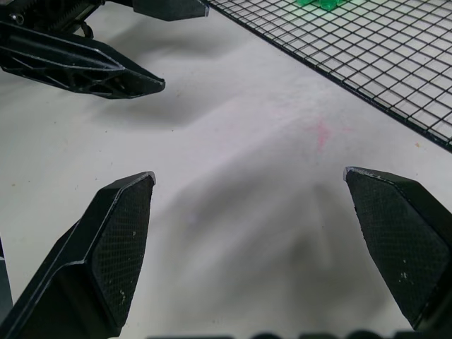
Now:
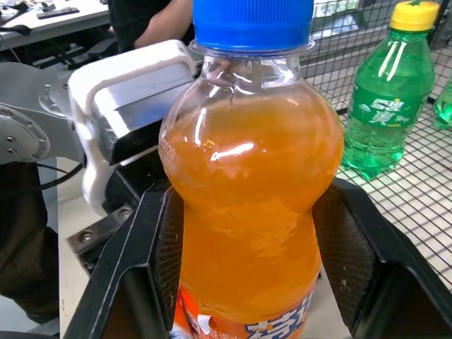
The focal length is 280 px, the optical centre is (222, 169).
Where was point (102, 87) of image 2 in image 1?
out of view
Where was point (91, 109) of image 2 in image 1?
out of view
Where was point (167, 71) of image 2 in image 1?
out of view
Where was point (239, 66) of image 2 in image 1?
out of view
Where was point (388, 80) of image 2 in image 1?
out of view
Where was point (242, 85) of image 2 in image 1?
out of view
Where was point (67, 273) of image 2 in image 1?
out of view
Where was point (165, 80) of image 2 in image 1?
out of view
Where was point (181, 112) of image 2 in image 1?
out of view
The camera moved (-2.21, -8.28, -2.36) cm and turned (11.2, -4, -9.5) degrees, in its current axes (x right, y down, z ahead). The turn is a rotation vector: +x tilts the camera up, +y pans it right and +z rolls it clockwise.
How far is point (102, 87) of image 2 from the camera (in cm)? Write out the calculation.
In image 1: out of view, so can't triangulate
Depth ≈ 9.4 cm
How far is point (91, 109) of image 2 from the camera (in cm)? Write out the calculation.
In image 1: out of view, so can't triangulate
Depth ≈ 9.8 cm
